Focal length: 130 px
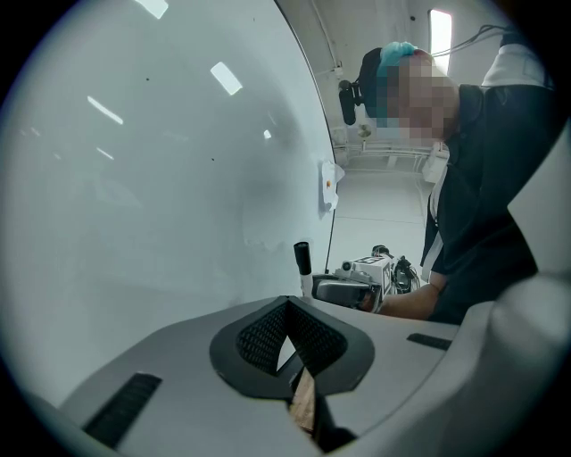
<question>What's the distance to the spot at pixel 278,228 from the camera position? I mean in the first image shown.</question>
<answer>27.8 centimeters</answer>
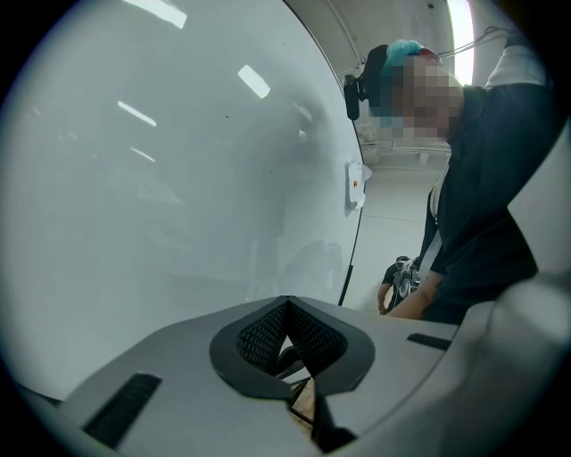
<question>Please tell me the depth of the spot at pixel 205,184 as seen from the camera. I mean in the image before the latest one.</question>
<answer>13.2 centimeters</answer>
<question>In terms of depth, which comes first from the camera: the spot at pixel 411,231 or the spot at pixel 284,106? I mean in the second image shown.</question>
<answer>the spot at pixel 284,106</answer>
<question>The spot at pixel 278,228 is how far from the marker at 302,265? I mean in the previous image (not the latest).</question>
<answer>14.1 centimeters</answer>
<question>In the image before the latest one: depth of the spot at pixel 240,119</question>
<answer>15.8 centimeters</answer>
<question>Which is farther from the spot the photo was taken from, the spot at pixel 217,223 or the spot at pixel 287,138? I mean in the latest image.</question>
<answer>the spot at pixel 287,138</answer>
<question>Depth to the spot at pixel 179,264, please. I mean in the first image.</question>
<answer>11.3 centimeters</answer>
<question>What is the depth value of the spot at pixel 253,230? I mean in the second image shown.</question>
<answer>17.7 centimeters</answer>
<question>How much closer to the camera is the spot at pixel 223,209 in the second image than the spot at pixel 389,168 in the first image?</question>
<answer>194.6 centimeters</answer>
